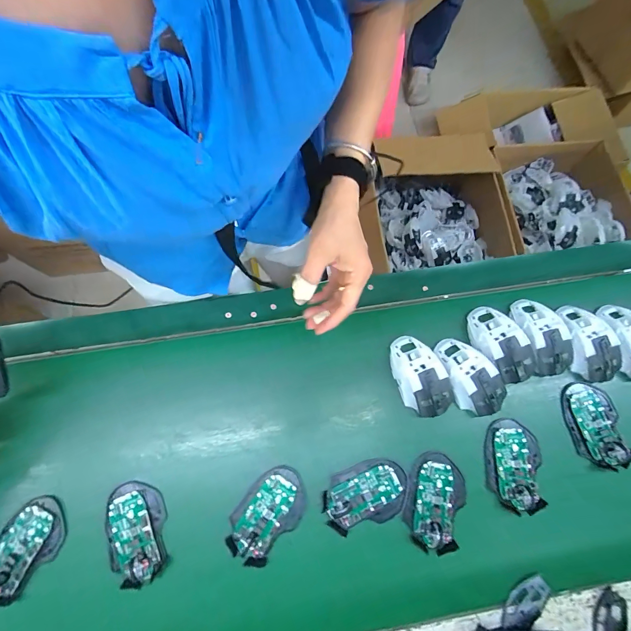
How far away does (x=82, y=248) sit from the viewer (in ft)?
4.171

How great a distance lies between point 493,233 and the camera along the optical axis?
1035 mm

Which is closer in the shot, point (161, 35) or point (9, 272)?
point (161, 35)

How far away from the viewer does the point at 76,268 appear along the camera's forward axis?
4.122 ft

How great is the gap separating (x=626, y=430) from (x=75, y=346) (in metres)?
0.793

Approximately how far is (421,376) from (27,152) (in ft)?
1.453

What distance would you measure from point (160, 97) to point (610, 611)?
0.692 m

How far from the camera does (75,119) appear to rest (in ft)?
0.530

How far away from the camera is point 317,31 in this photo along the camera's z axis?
0.197 metres

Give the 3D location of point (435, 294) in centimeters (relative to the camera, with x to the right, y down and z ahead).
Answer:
(18.4, -3.2, 53.2)

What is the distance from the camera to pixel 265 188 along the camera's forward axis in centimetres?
28.9

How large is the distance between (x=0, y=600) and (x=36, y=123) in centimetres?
54.9

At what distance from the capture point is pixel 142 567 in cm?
41.8

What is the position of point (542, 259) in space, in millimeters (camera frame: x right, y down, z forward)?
(368, -91, 561)

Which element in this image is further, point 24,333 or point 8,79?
point 24,333

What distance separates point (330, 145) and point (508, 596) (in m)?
0.572

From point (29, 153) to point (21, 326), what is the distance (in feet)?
1.475

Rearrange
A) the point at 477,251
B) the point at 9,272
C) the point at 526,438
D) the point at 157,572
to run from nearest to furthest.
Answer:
the point at 157,572
the point at 526,438
the point at 477,251
the point at 9,272

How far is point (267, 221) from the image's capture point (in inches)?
16.24

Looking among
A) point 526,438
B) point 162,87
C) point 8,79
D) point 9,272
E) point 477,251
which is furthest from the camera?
point 9,272

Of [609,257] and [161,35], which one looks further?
[609,257]

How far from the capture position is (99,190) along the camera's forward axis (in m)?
0.193

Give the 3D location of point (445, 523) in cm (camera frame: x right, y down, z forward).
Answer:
(16.5, 26.4, 43.9)
